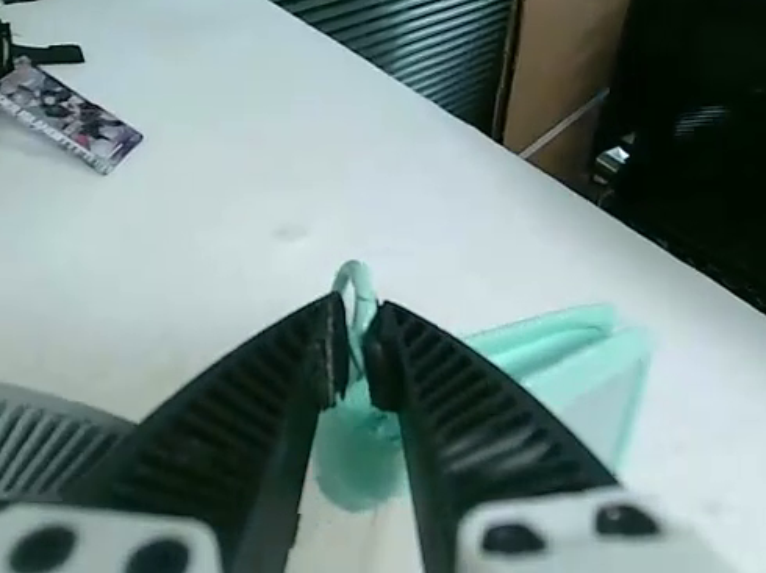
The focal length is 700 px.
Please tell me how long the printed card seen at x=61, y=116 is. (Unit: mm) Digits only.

103

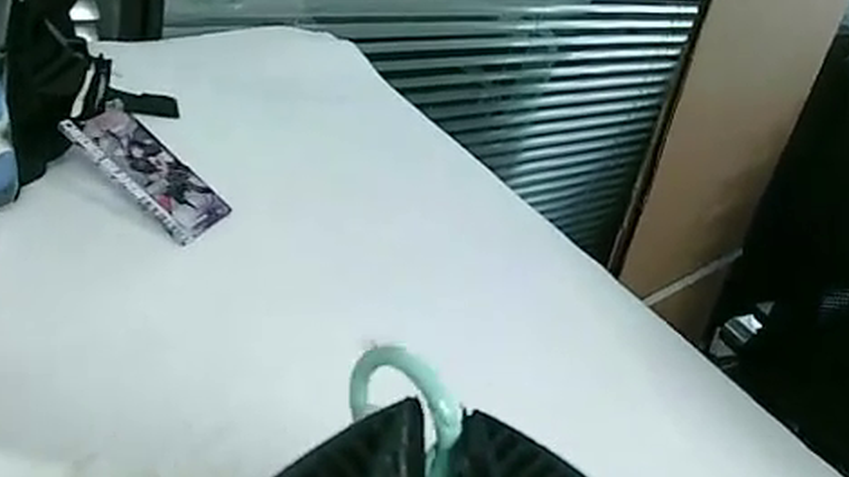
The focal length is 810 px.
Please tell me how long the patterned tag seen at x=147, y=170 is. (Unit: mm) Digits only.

103

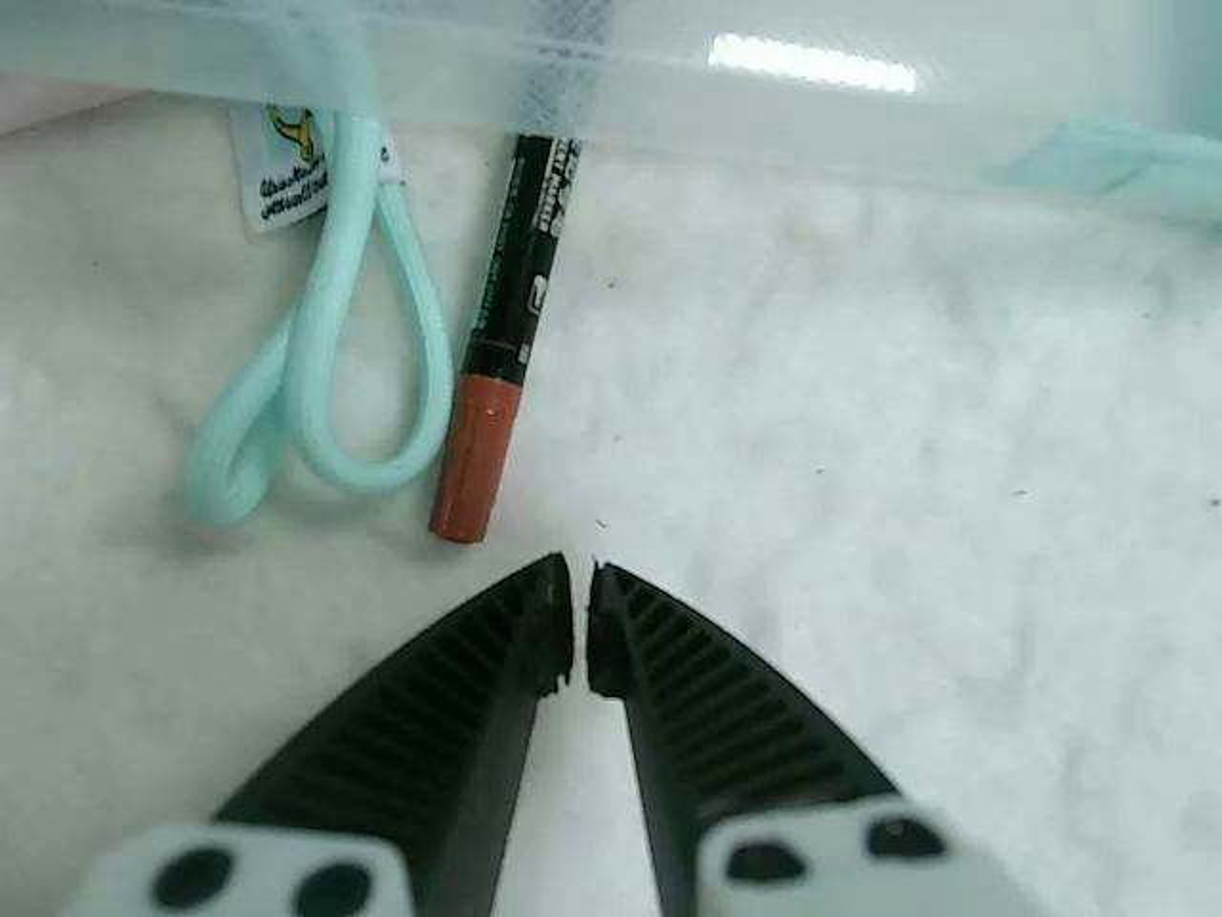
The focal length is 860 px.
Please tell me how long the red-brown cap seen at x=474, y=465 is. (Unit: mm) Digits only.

29

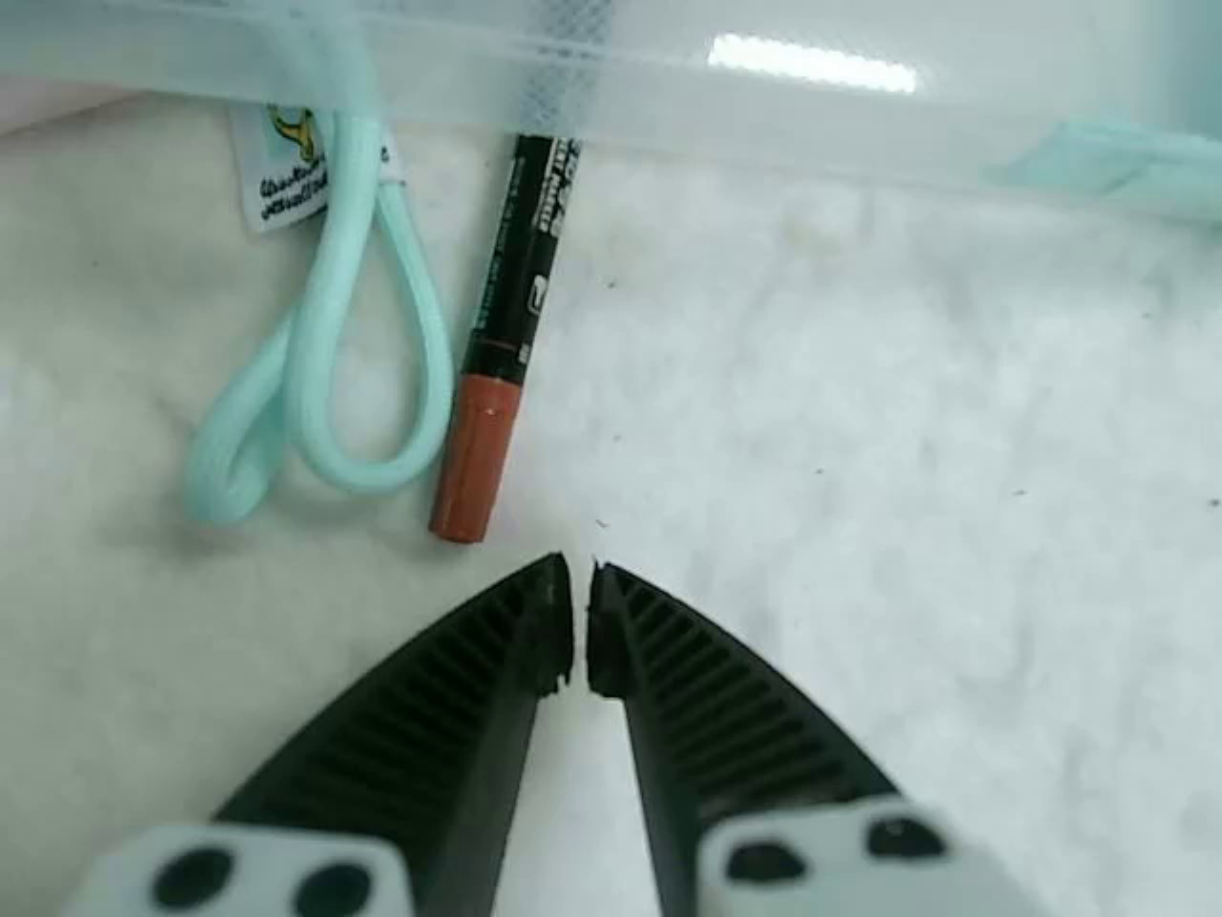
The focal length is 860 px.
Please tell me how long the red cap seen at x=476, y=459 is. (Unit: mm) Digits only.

29

